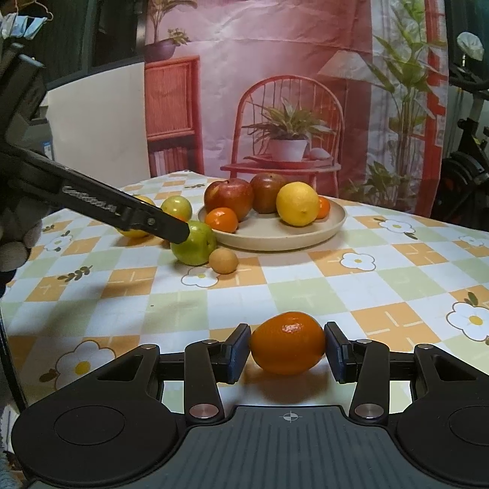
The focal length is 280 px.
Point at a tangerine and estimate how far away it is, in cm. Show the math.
Pixel: (288, 343)
Opposite edges: (254, 358), (322, 330)
Size in the image = sqrt((322 - 254)^2 + (358 - 330)^2) = 74 px
Physical size: about 3.7 cm
Distance from the camera = focal length * physical size / size in the image = 280 * 3.7 / 74 = 14.0 cm
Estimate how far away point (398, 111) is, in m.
0.963
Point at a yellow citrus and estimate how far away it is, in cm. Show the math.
Pixel: (296, 202)
Opposite edges: (297, 181), (297, 226)
Size in the image = 226 - 181 = 45 px
Physical size: about 5.8 cm
Distance from the camera = focal length * physical size / size in the image = 280 * 5.8 / 45 = 36.1 cm
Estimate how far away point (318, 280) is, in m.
0.261
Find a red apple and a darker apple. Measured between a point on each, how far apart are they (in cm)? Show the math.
Red apple: pixel (234, 194), depth: about 34.3 cm
Darker apple: pixel (265, 184), depth: about 38.4 cm
Offset across the image: about 4.3 cm
Depth offset = 38.4 - 34.3 = 4.1 cm
Total distance = sqrt(offset across the image^2 + depth offset^2) = sqrt(4.3^2 + 4.1^2) = 5.9 cm
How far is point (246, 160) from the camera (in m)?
0.977
